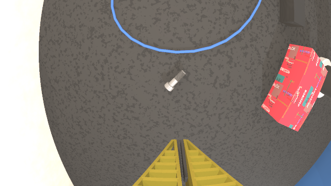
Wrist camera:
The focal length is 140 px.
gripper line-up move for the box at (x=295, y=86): right: 0.17 m, then up: 0.02 m
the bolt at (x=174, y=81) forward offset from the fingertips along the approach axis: 0.10 m
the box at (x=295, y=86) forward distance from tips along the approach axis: 0.06 m
